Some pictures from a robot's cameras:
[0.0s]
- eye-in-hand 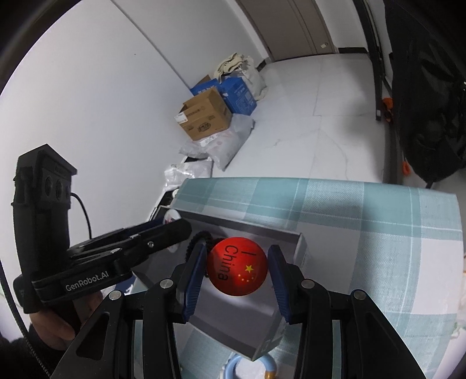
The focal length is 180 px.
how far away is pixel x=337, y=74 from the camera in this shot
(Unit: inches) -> 40.1 inches
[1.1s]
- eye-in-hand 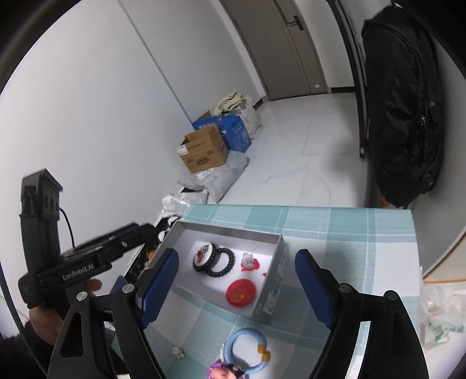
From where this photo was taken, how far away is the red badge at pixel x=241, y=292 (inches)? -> 8.4 inches
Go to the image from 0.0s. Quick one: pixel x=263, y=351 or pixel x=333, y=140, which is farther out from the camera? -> pixel x=333, y=140
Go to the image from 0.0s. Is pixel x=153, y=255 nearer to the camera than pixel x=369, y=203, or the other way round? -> pixel x=369, y=203
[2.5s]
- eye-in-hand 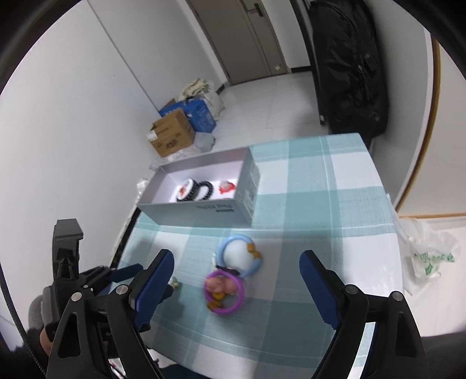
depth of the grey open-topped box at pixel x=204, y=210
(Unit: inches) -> 8.7 inches
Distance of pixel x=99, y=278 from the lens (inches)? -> 6.5 inches
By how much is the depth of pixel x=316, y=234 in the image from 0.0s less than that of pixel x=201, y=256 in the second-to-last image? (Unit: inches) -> 3.8 inches
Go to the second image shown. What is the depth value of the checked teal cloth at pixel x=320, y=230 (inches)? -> 9.4 inches
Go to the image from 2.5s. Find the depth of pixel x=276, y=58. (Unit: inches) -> 66.7 inches
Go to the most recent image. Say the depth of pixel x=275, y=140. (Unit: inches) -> 40.4 inches
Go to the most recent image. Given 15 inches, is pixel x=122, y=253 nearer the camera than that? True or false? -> false
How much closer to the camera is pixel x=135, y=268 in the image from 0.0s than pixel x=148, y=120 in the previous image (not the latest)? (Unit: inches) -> 29.8 inches
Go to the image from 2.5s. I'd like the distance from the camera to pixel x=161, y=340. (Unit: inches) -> 6.7 inches
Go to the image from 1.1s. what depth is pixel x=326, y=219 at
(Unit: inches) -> 9.7 inches
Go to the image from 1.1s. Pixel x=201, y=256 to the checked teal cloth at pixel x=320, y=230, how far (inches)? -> 7.2 inches
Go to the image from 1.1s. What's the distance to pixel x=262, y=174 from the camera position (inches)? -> 43.2 inches
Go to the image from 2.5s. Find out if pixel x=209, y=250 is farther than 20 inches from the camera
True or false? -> false
